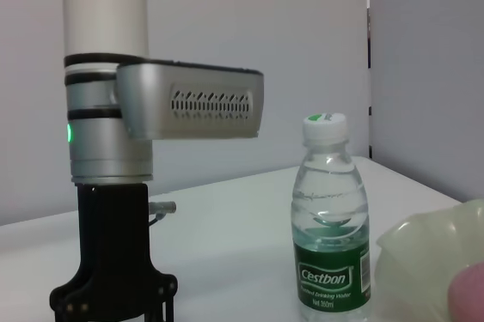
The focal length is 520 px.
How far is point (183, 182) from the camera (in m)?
0.831
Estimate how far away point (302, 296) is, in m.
0.429
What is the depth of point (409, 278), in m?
0.447
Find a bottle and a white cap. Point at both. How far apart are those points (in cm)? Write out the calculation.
Bottle: at (328, 202), depth ≈ 38.6 cm
White cap: at (325, 128), depth ≈ 36.7 cm
Offset across the image ≈ 5.2 cm
Depth offset = 38.6 − 36.7 = 1.9 cm
Straight-line distance = √(offset across the image² + depth offset²) = √(5.2² + 1.9²) = 5.5 cm
